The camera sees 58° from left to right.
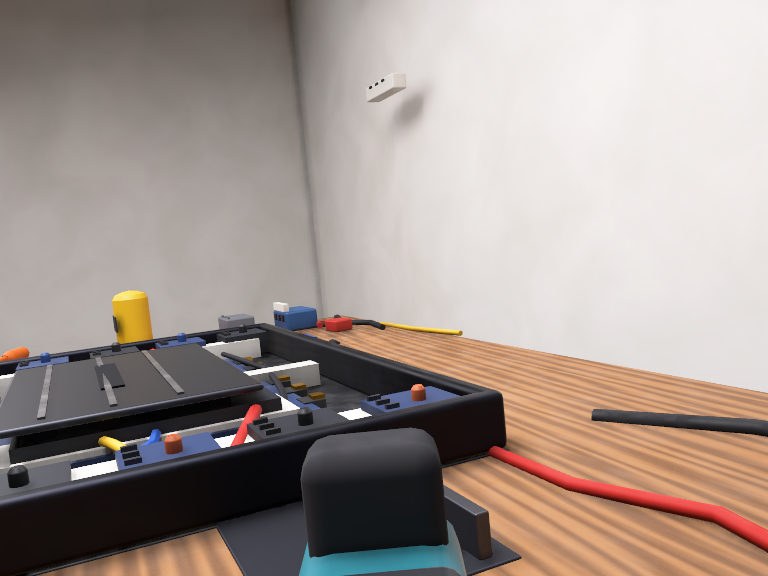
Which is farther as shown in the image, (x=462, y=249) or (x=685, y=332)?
(x=462, y=249)

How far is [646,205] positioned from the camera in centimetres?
148.6

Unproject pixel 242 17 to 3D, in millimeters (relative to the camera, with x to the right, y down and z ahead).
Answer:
(-671, -1283, 3286)

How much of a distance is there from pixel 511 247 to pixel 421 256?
1.805 feet

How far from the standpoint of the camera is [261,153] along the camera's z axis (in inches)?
131.62

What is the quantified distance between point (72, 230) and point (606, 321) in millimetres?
2347

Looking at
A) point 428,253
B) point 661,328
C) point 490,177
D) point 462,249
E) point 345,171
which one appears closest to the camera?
point 661,328

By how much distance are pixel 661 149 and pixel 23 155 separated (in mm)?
2584

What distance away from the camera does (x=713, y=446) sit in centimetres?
68.4

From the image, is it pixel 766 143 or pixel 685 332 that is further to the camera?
pixel 685 332

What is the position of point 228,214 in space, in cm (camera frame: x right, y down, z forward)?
(-73.8, -34.9, 328.6)

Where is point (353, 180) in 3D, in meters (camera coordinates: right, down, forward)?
(-0.129, -0.455, 2.932)

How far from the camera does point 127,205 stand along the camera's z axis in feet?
10.16

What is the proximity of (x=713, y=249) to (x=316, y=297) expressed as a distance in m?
2.35

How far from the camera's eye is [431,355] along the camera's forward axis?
1.33 m

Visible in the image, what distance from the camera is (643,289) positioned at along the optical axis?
152.4 centimetres

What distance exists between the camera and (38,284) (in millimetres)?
2959

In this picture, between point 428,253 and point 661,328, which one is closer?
point 661,328

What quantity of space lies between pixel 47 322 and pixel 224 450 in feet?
8.87

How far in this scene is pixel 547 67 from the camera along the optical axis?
5.649ft

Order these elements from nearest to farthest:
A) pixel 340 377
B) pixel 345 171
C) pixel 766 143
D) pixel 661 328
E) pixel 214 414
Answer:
pixel 214 414, pixel 340 377, pixel 766 143, pixel 661 328, pixel 345 171

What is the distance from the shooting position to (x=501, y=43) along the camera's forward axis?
1.88m

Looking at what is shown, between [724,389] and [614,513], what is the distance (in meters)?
0.42
